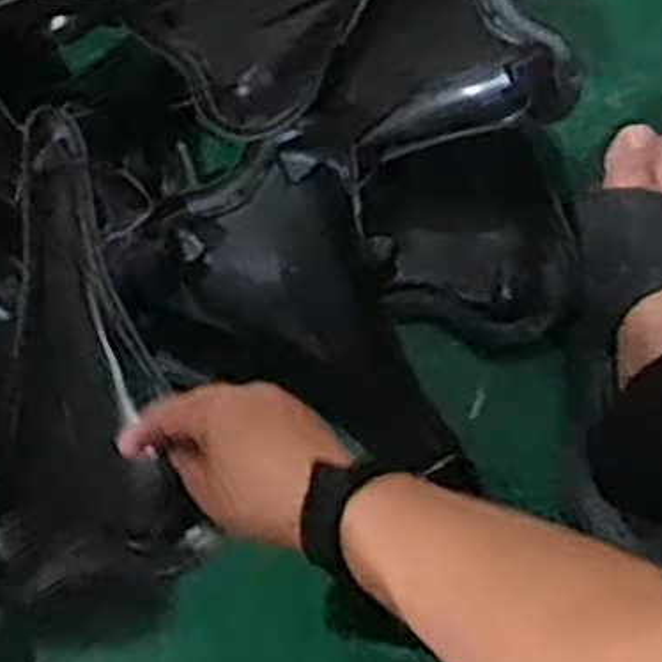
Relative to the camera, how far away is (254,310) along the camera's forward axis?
28.20 inches

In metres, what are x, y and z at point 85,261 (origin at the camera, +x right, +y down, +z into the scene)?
(-0.133, -0.038, 0.628)

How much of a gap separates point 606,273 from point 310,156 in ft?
0.59

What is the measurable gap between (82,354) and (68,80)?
19.0 centimetres

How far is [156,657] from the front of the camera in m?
0.68

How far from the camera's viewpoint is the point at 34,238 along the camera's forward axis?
62.3 cm

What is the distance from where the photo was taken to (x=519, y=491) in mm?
703

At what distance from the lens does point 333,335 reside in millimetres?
717

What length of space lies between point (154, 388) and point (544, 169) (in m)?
0.28

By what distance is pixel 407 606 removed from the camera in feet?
1.62

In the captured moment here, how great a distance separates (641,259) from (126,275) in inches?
11.67

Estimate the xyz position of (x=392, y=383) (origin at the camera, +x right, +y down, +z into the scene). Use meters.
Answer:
(0.034, 0.030, 0.720)

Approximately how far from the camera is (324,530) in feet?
1.74

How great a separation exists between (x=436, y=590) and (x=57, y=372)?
0.24 meters

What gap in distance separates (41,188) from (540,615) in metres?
0.34

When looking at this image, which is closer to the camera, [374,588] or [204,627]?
[374,588]

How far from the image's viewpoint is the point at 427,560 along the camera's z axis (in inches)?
18.80

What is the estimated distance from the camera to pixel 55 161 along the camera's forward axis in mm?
628

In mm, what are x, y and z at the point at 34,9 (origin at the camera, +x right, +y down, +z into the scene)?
(-177, -193, 683)
